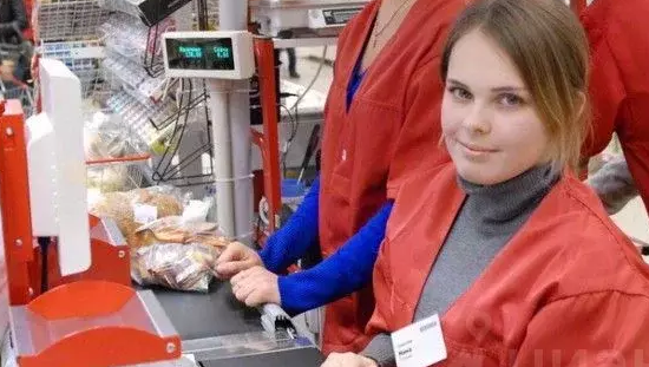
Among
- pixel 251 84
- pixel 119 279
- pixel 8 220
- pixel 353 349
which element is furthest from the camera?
pixel 251 84

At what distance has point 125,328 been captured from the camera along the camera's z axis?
3.35ft

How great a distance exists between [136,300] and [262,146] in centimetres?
131

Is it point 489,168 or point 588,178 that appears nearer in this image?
point 489,168

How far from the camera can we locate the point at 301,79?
45.6 feet

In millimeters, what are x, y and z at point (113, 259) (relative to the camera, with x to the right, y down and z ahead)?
(-338, 122, 1455)

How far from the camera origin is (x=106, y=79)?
3674 millimetres

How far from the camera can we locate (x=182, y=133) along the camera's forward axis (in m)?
2.88

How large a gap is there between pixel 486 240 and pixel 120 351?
577 mm

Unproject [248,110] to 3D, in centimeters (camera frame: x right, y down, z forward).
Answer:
(-20, -20, 244)

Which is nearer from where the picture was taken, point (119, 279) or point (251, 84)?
point (119, 279)

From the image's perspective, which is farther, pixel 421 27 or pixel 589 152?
pixel 589 152

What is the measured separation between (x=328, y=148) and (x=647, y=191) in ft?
2.42

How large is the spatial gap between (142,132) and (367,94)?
1486 millimetres

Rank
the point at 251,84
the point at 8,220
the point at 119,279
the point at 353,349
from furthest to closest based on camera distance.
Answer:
the point at 251,84, the point at 353,349, the point at 119,279, the point at 8,220

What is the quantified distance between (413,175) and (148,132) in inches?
62.4

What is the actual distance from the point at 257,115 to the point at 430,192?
1077 mm

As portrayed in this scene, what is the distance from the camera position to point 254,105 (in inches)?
97.9

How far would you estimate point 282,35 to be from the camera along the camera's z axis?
2.32 metres

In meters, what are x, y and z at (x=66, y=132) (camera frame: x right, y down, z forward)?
(-0.30, -0.06, 1.05)

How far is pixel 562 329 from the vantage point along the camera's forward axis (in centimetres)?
117

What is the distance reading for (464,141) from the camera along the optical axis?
51.4 inches

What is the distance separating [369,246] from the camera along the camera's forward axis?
5.51 feet
